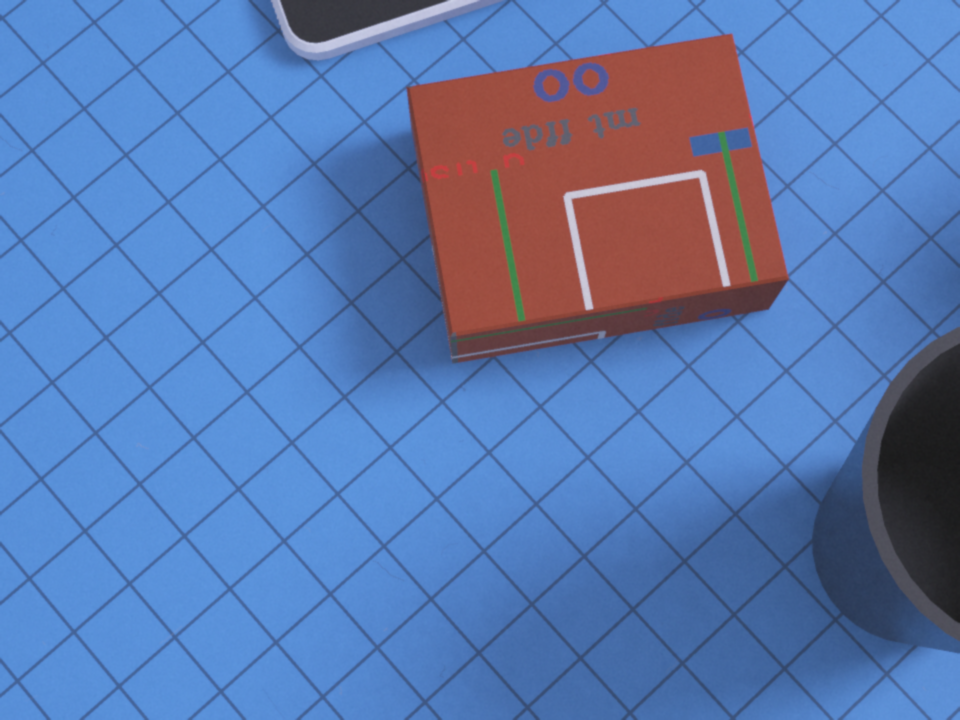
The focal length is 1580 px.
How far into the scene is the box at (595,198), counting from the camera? 39.9 cm.
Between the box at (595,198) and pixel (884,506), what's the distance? 10.9 cm.
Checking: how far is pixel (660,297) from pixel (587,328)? 2.4 cm.
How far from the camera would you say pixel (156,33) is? 44.2 cm.
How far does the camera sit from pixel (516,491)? 41.2 cm.
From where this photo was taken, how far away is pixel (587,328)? 40.8 cm.
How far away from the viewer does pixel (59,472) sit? 41.4 cm.
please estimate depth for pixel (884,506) 40.7 cm.
